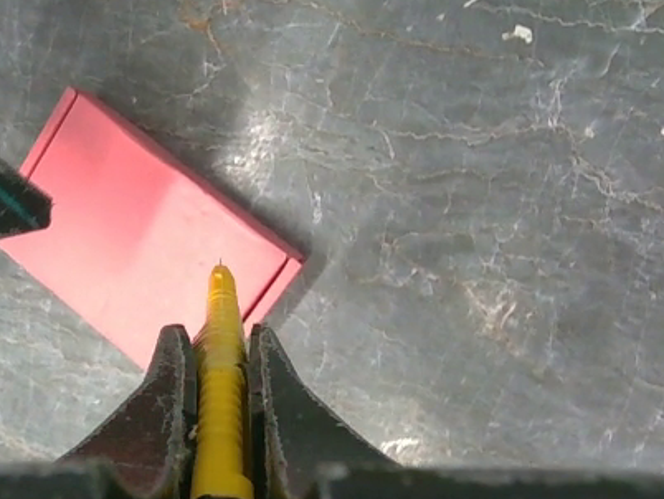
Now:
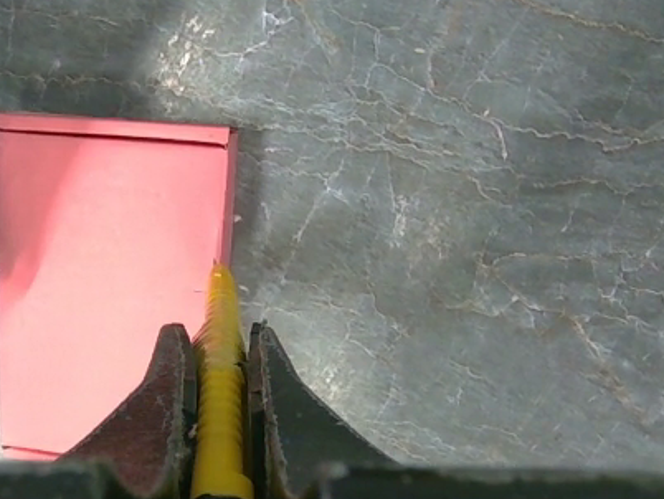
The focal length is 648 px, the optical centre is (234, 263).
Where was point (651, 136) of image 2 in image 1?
[503, 131]
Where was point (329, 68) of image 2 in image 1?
[254, 99]
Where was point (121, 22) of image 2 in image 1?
[105, 79]
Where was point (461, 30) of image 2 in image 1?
[349, 63]
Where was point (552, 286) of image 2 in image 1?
[443, 258]
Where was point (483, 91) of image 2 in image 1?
[370, 107]
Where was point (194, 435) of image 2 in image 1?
on the gripper
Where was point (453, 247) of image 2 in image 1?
[360, 231]
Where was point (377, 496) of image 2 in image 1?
on the gripper
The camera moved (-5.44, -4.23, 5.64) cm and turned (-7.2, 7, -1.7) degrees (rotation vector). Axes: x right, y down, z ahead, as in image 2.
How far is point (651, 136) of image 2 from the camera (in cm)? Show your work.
Match in image 1: (503, 131)
Lens distortion: small
Without the rotation = (503, 131) rotated by (7.2, -7, 1.7) degrees = (426, 58)
Disparity in x = 426 - 651 = -225 px
Pixels from centre = 426 - 234 = 192 px
Depth = (focal length · move right - pixels from centre · move ahead) / disparity = (648 · (-5.44) - 192 · 5.64) / (-225) = (-3525.12 - 1082.88) / (-225) = -4608 / (-225) = 20.5 cm
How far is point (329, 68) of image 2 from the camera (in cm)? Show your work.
Match in image 1: (254, 99)
Lens distortion: small
Without the rotation = (254, 99) rotated by (7.2, -7, 1.7) degrees = (180, 8)
Disparity in x = 180 - 329 = -149 px
Pixels from centre = 180 - 234 = -54 px
Depth = (focal length · move right - pixels from centre · move ahead) / disparity = (648 · (-5.44) - (-54) · 5.64) / (-149) = (-3525.12 - (-304.56)) / (-149) = -3220.56 / (-149) = 21.6 cm
